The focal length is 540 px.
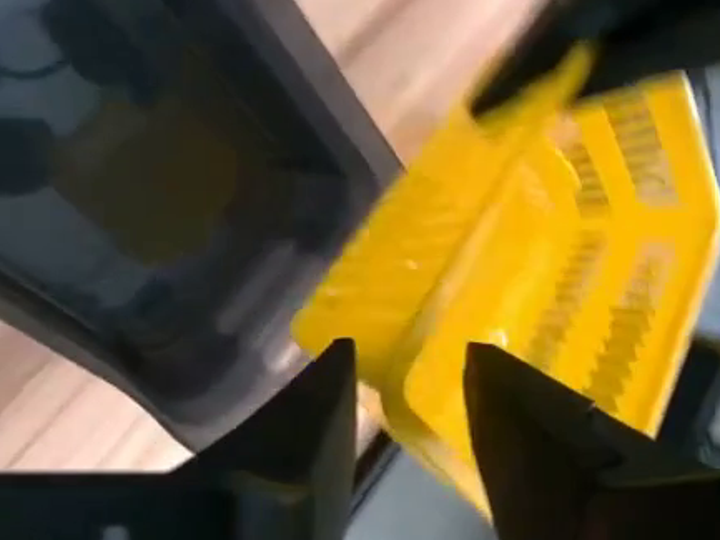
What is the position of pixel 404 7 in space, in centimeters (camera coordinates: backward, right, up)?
(-36.0, 3.0, 17.7)

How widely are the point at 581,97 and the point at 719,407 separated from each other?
243.9cm

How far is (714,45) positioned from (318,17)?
24.8 centimetres

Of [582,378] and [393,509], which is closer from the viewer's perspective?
[582,378]

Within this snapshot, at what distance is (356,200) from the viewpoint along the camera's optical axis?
0.839ft

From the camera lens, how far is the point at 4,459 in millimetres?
272

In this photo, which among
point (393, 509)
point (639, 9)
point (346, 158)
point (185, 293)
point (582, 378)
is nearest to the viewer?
point (639, 9)

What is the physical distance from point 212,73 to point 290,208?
76 millimetres

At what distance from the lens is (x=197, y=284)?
0.935 feet

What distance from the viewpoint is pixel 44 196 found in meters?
0.247

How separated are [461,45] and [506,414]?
0.375 m

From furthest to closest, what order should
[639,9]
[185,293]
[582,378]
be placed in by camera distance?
[185,293], [582,378], [639,9]

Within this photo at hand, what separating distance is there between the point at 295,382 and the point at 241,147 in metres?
0.225

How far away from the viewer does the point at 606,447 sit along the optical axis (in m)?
0.063

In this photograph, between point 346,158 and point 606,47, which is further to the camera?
point 346,158

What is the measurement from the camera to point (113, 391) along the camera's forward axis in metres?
0.300

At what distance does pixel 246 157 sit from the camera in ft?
0.951

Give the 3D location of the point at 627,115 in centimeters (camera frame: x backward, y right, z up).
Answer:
(-21.4, 10.8, 6.2)

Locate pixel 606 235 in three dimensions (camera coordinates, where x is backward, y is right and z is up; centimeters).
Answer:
(-23.8, 11.0, 1.6)

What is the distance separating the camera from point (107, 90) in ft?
0.826

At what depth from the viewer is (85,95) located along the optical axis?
24.7 cm

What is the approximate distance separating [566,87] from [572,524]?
11.1 centimetres

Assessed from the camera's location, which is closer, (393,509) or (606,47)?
(606,47)
